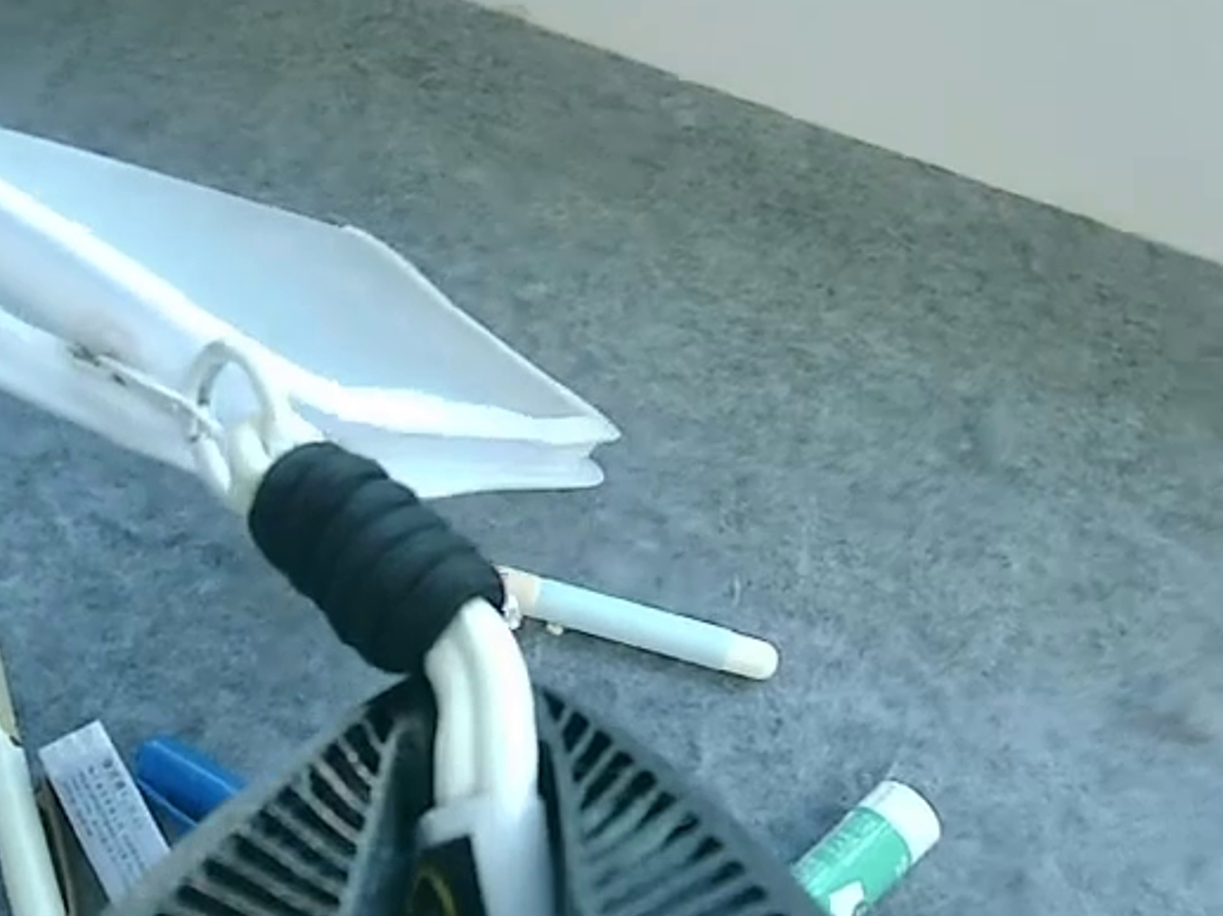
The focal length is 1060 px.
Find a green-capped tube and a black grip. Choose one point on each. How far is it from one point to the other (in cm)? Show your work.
Green-capped tube: at (866, 855), depth ≈ 26.6 cm
Black grip: at (374, 555), depth ≈ 12.2 cm
Gap in the image plane ≈ 12.8 cm
Depth gap = 26.6 - 12.2 = 14.4 cm
Total distance = √(gap in the image plane² + depth gap²) = √(12.8² + 14.4²) = 19.3 cm
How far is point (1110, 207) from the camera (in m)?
0.471
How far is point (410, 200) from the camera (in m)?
0.424
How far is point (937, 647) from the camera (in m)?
0.328
